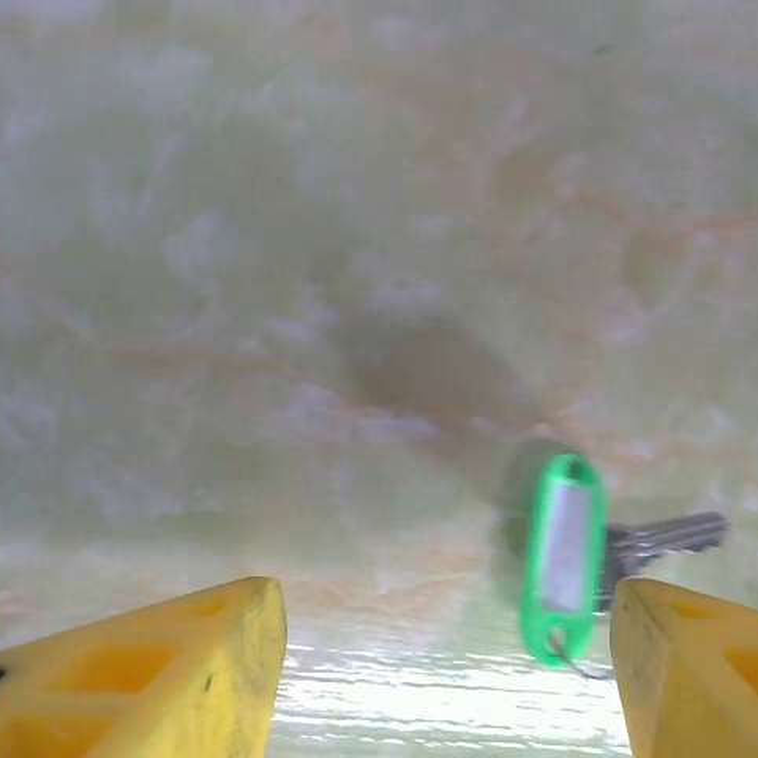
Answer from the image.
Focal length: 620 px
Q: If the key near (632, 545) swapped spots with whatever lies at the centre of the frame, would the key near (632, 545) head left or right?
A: Left.
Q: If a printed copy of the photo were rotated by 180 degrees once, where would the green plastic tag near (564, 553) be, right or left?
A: Left.
